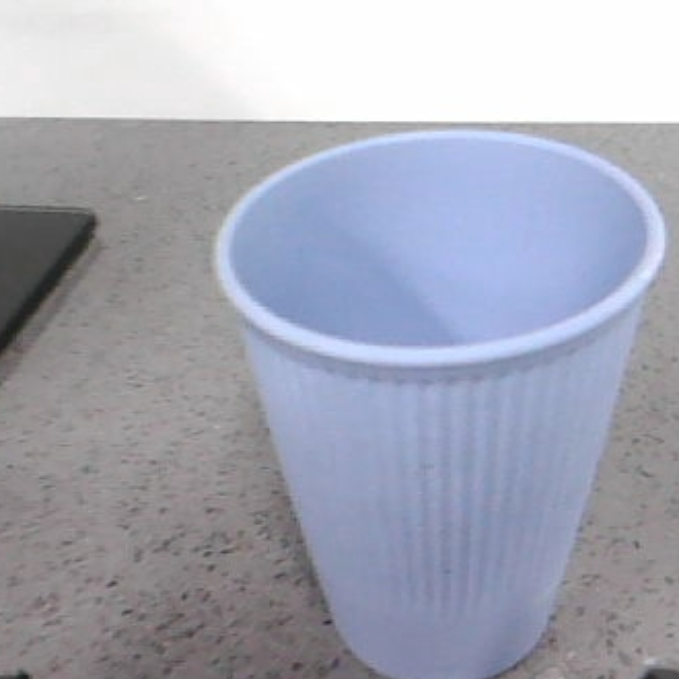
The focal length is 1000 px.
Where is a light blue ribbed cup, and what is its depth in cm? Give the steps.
Pixel: (439, 287)
Opposite edges: (329, 605), (476, 132)
Size in the image = √((476 − 329)² + (605 − 132)²) = 495 px
True size ≈ 11.0 cm
Depth = focal length × true size / size in the image = 1000 × 11.0 / 495 = 22.2 cm
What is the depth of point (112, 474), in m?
0.31
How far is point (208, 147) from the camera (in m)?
0.47
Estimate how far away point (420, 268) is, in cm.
21.7
